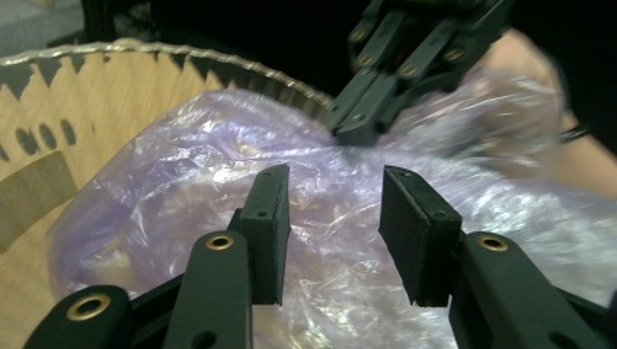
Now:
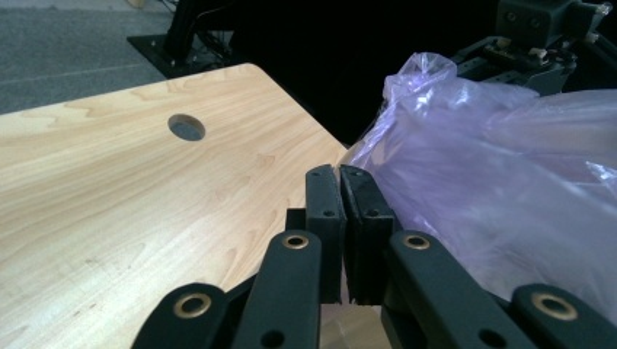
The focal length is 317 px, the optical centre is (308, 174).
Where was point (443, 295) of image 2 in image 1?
on the gripper
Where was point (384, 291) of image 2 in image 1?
on the gripper
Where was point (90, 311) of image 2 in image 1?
out of view
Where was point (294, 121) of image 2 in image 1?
[184, 88]
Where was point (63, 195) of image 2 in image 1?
out of view
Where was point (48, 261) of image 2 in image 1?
out of view
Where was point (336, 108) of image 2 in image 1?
[280, 50]
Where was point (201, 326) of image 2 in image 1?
on the gripper
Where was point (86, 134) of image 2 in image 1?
out of view
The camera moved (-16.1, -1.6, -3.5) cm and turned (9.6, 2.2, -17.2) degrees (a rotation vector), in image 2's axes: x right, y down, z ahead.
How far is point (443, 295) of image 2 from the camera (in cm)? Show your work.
In image 1: it moves with the camera, so can't triangulate
Depth ≈ 5.5 cm
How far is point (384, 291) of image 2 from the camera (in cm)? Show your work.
In image 1: it moves with the camera, so can't triangulate
Depth ≈ 7.8 cm
